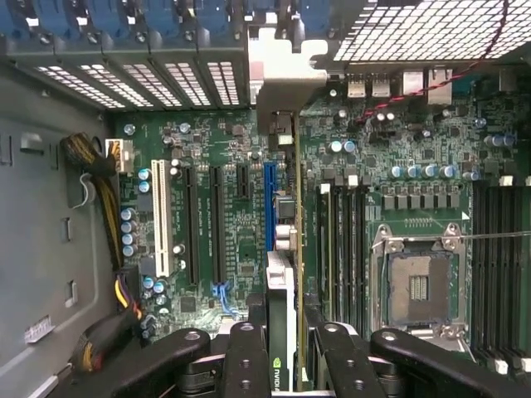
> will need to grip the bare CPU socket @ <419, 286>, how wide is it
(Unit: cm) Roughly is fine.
5 cm
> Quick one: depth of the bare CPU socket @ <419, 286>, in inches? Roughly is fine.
10 in
